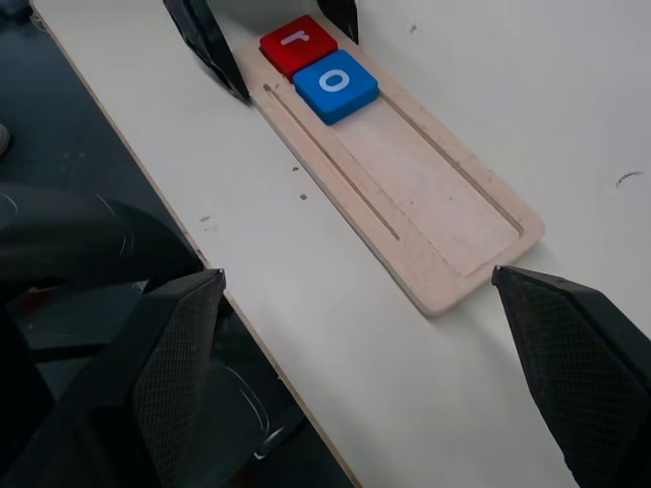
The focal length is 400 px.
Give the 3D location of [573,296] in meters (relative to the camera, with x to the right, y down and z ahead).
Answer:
(0.048, 0.010, 0.076)

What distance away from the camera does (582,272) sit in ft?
0.532

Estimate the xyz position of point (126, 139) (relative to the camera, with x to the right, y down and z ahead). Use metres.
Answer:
(-0.094, -0.051, 0.196)

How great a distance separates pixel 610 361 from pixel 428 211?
0.111m

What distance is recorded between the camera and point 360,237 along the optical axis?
170 mm

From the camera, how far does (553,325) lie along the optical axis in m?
0.079

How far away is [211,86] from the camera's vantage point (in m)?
0.206

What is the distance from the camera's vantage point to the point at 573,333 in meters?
0.073

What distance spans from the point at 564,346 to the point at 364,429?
0.086 meters

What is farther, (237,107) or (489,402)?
(237,107)

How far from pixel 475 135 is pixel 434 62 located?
4.9 centimetres

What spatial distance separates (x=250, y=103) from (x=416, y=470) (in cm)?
17.4

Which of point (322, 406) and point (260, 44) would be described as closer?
point (322, 406)

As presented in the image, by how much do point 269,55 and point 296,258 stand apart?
4.22 inches

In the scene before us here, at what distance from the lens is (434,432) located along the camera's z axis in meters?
0.141

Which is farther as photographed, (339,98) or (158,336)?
(339,98)

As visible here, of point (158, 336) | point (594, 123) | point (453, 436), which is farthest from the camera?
point (594, 123)

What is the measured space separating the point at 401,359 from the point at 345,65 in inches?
5.42

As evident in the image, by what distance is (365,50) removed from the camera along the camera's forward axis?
0.697 ft

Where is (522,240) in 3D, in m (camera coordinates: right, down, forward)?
(0.082, -0.002, 0.163)

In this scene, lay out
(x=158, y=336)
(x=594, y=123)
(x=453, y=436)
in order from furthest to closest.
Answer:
(x=594, y=123), (x=453, y=436), (x=158, y=336)

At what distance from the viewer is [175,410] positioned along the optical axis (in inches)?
2.79

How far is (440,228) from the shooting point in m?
0.167
